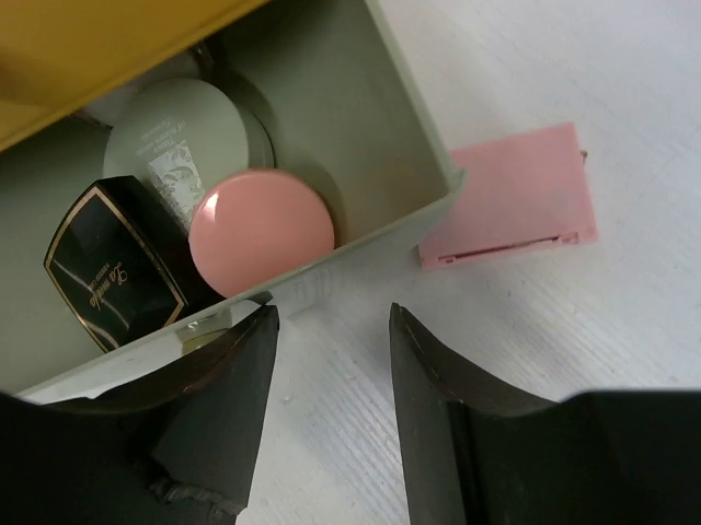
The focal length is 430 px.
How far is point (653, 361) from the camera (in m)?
0.173
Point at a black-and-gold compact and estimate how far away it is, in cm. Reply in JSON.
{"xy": [110, 263], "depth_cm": 17.1}
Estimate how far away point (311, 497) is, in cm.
21.0
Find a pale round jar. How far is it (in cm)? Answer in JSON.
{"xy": [176, 131], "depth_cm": 18.0}
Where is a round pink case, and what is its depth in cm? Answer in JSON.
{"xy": [261, 230], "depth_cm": 16.5}
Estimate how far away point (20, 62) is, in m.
0.115
